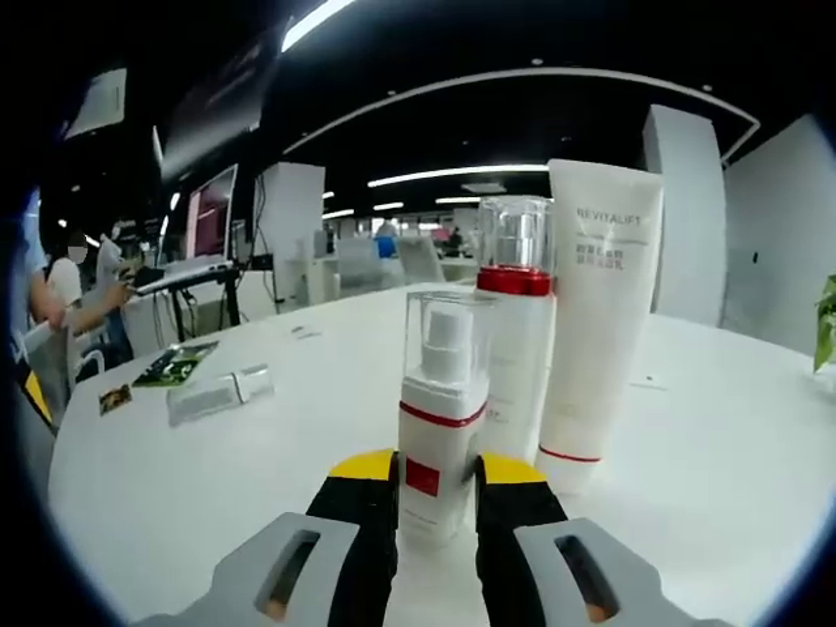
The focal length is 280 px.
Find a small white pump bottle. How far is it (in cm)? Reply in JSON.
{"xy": [438, 438], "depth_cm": 8.9}
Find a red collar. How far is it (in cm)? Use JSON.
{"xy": [515, 281], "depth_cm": 12.4}
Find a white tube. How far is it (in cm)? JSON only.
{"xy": [594, 327], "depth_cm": 10.9}
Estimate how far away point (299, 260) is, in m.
3.74
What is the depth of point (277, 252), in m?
3.82
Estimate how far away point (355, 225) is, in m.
4.91
